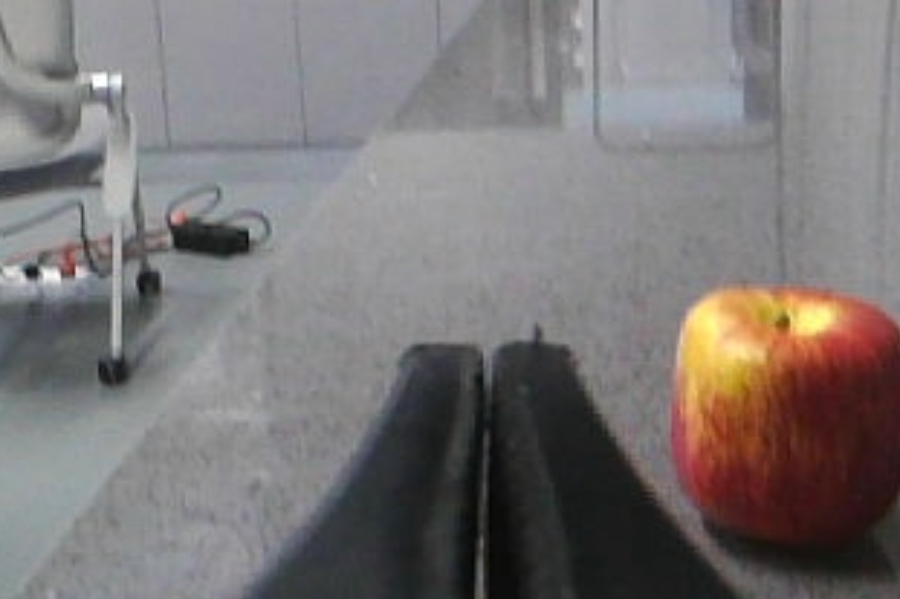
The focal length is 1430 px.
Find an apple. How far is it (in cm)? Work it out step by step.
Position in the image: (797, 418)
Endpoints: (783, 548), (801, 288)
Apparent size = √((801 - 783)² + (548 - 288)²) = 261 px
True size ≈ 7.4 cm
Depth = focal length × true size / apparent size = 1430 × 7.4 / 261 = 40.5 cm
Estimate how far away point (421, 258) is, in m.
0.694
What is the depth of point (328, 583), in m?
0.084
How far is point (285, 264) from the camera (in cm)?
69.6
